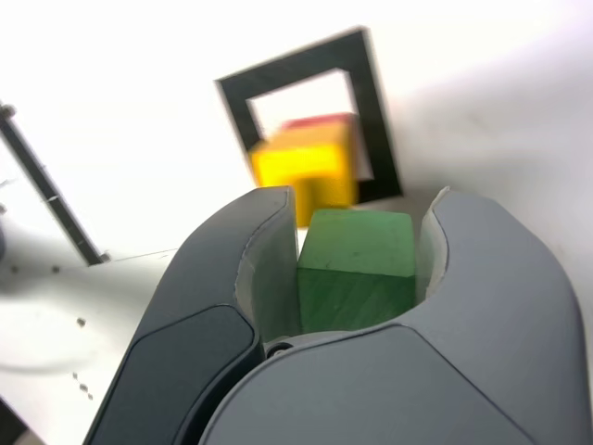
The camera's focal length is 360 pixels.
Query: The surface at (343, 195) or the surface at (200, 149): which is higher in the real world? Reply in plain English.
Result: Of the surface at (343, 195) and the surface at (200, 149), the surface at (343, 195) is higher.
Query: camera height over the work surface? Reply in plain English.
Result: The camera is 23.1 centimeters above the work surface.
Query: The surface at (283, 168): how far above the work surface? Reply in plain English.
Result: The surface at (283, 168) is 8.2 centimeters above the work surface.
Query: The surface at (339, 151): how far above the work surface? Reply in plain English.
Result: The surface at (339, 151) is 8.1 centimeters above the work surface.
